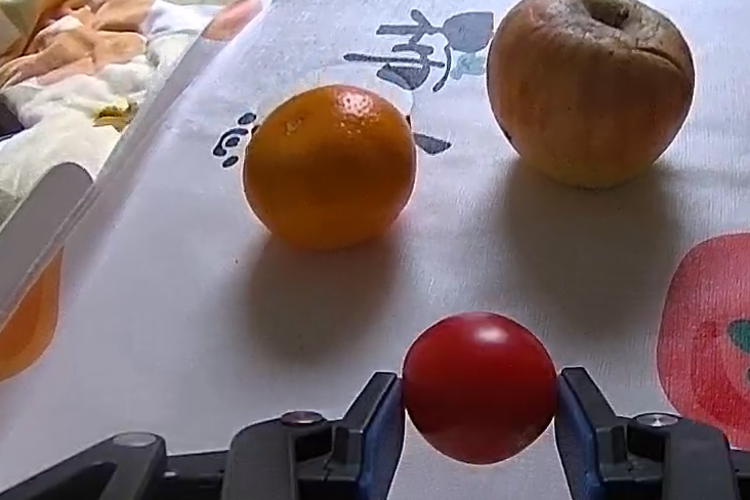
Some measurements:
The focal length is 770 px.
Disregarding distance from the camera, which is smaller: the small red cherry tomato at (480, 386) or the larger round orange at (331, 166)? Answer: small red cherry tomato
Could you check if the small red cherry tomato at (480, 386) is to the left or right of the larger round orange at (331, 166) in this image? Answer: right
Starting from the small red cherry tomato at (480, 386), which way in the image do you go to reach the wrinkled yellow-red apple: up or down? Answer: up
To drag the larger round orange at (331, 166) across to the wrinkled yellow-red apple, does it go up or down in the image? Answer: up
